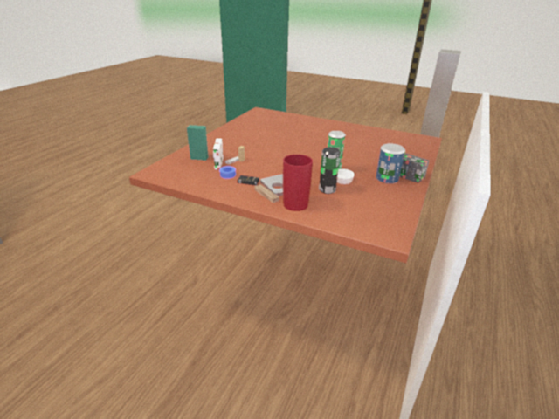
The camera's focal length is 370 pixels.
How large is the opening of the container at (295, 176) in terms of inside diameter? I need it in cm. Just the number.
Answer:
7.4
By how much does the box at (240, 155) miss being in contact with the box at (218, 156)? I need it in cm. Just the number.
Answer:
5.7
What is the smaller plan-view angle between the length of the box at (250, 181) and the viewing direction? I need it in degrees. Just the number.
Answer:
77
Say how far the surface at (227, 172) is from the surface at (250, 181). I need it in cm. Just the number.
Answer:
8.9
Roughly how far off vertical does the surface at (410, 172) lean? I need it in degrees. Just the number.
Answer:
0
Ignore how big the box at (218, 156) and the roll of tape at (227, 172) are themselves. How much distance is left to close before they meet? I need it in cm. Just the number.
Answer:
2.3
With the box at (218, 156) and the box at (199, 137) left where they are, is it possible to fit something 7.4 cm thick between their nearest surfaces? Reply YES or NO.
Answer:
NO
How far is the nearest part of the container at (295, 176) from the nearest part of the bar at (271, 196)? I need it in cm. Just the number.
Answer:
1.5
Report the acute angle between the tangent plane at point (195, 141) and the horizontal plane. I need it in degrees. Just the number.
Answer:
90
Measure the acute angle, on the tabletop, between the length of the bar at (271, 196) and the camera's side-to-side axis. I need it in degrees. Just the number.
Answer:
53
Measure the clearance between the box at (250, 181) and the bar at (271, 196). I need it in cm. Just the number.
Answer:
1.9
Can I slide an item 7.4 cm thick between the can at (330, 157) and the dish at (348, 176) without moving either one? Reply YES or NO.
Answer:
NO
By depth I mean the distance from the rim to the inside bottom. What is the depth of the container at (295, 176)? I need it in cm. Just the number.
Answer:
13.8
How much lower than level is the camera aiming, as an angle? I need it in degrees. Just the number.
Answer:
32
